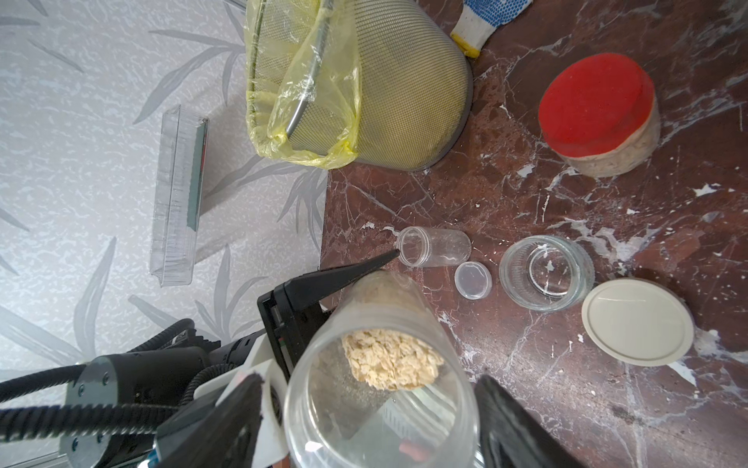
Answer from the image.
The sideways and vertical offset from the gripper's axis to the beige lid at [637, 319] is 27.0 cm to the right and 9.8 cm down.
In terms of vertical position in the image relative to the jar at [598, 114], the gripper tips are further down.
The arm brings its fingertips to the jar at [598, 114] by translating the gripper 17.9 cm to the right, 7.5 cm up and 16.0 cm forward.
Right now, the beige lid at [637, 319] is 31.9 cm from the gripper tips.
